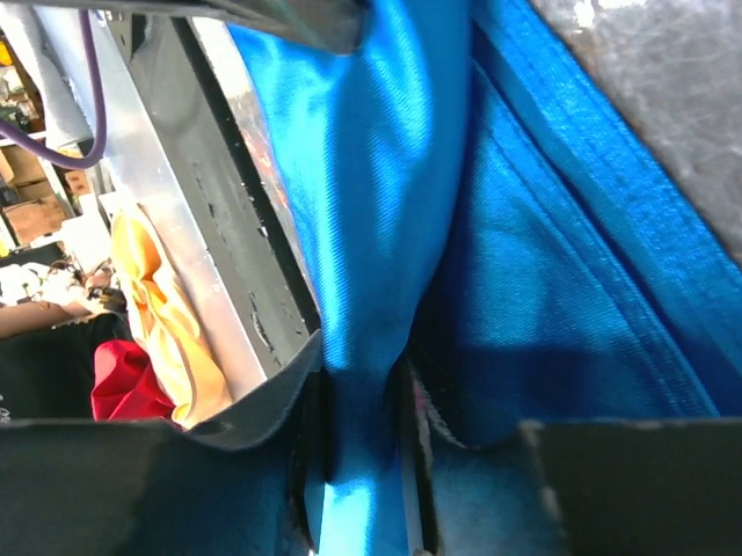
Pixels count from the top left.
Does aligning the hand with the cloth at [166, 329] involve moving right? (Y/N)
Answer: N
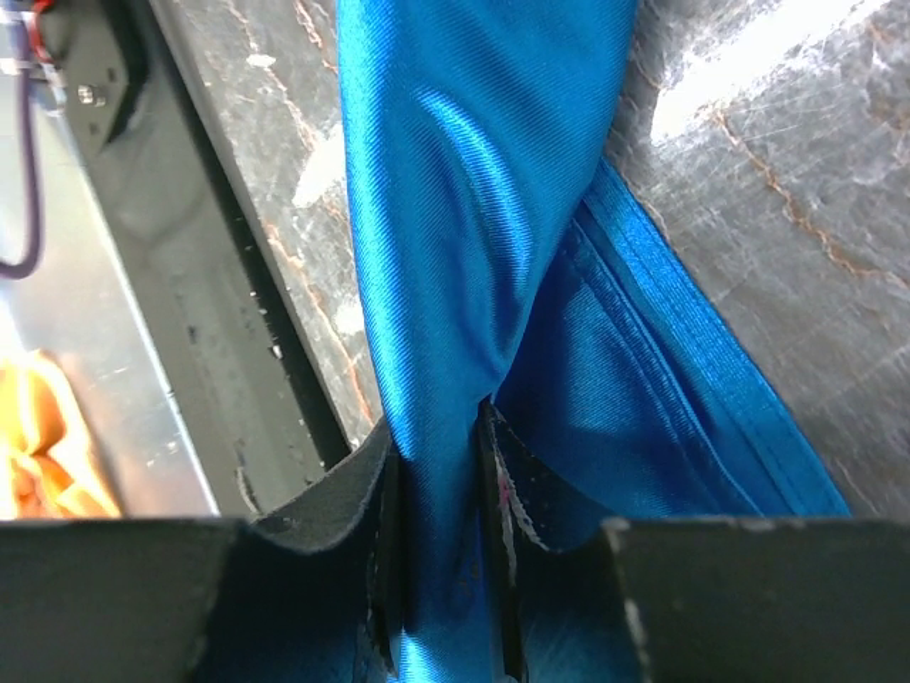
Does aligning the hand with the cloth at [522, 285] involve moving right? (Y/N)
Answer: Y
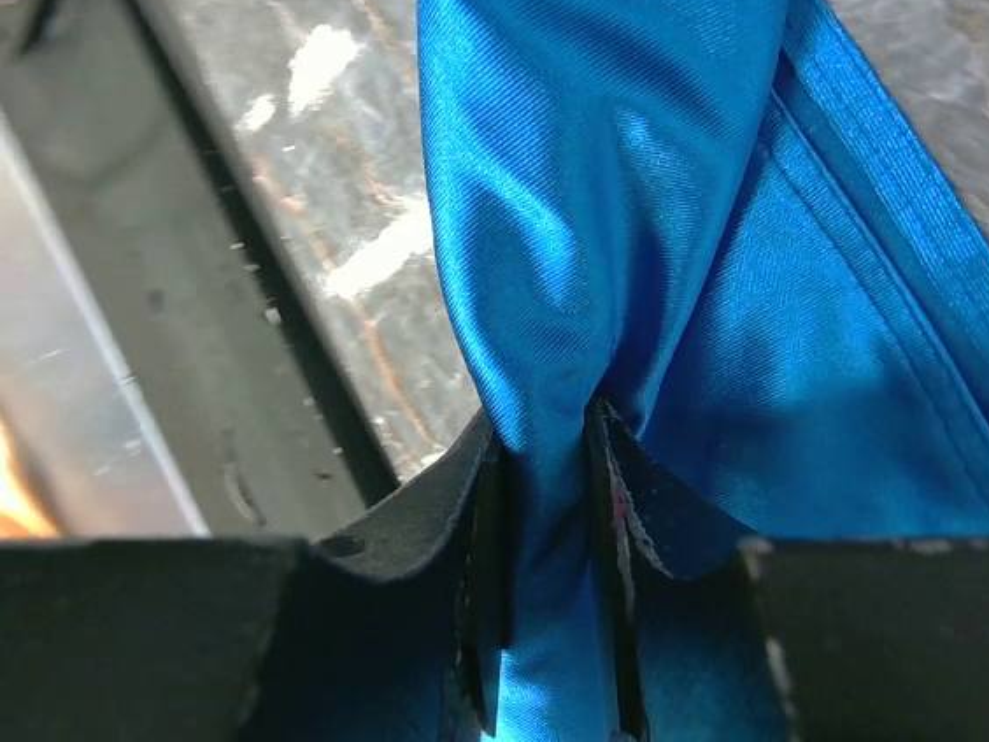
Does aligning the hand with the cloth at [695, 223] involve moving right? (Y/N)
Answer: Y
